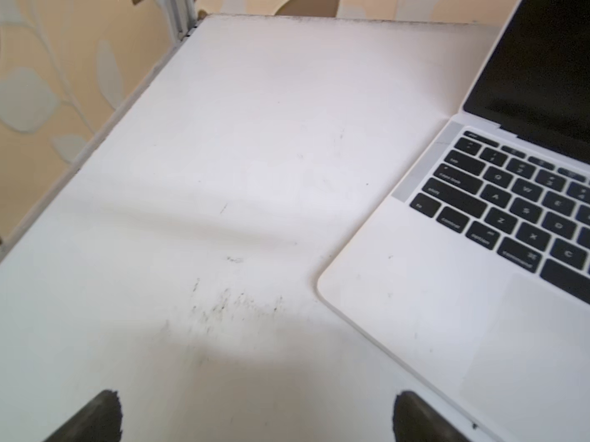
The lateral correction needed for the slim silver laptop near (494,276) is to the right.
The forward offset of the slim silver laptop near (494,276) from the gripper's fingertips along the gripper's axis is 8 cm.
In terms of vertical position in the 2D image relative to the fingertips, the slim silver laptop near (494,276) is further up.
